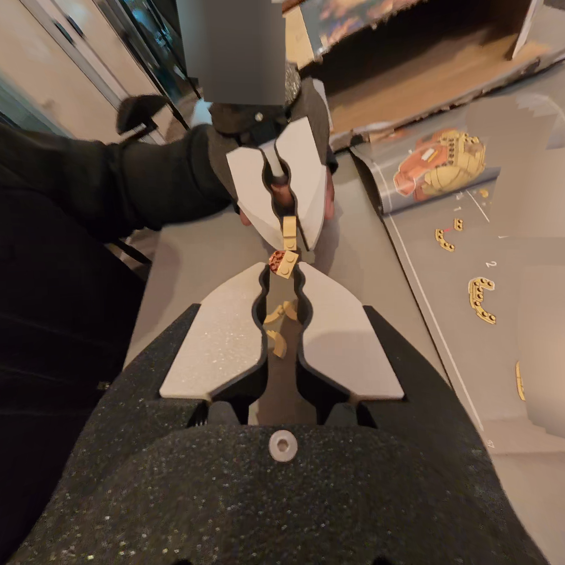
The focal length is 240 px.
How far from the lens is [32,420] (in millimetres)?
188

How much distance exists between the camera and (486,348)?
14.8 centimetres

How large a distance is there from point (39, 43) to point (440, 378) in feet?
11.033

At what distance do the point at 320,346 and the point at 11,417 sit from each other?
252 millimetres

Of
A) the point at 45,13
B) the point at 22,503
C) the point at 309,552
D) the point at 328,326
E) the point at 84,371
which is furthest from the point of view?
the point at 45,13

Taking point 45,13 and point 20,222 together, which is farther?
point 45,13

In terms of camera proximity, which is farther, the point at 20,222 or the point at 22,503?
the point at 20,222

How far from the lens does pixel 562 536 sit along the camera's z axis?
107 mm

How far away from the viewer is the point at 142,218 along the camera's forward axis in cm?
37.5

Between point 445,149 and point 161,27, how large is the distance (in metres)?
2.734

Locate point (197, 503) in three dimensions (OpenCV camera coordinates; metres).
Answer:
(-0.015, 0.039, 0.042)

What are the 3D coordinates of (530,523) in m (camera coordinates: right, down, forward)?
(0.117, 0.114, 0.112)

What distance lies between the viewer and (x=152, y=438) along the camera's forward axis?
0.054 meters

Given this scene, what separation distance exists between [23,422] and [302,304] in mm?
245

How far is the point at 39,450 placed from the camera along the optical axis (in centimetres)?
18.7

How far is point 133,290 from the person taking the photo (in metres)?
0.341

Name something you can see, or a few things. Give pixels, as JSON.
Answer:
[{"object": "orange round plate", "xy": [274, 263]}]

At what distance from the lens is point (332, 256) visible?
23.0 centimetres
